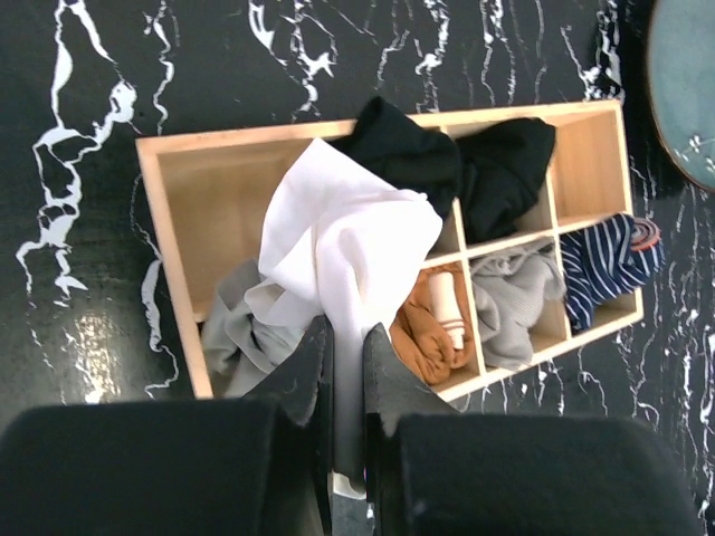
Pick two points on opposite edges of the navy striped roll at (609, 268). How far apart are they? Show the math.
True size: about 6.7 cm
Edge pixels: (565, 285), (661, 249)
Size in the image = sqrt((661 - 565)^2 + (285 - 249)^2) = 103 px
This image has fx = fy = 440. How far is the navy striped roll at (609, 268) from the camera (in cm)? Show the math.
Distance = focal length * true size / size in the image = 440 * 6.7 / 103 = 28.6 cm
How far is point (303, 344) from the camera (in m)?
0.113
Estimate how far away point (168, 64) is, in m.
0.228
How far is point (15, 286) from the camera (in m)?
0.204
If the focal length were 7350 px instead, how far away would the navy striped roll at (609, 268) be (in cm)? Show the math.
Distance = focal length * true size / size in the image = 7350 * 6.7 / 103 = 478.1 cm
